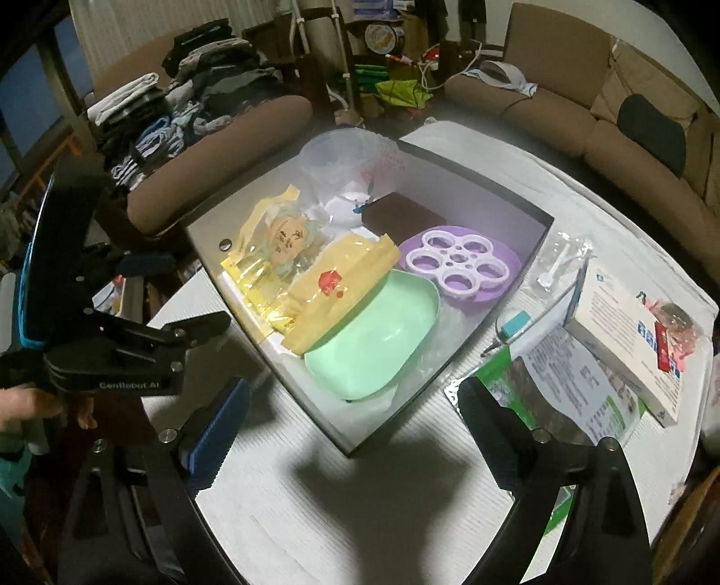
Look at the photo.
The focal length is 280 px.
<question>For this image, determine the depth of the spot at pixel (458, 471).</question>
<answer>21.6 cm</answer>
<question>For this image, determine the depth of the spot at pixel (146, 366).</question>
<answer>11.0 cm</answer>
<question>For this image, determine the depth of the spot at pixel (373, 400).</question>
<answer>20.1 cm</answer>
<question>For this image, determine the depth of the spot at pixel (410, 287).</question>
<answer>26.1 cm</answer>
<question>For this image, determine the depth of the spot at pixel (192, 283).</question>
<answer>39.2 cm</answer>
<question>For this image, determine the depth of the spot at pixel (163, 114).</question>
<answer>58.4 cm</answer>
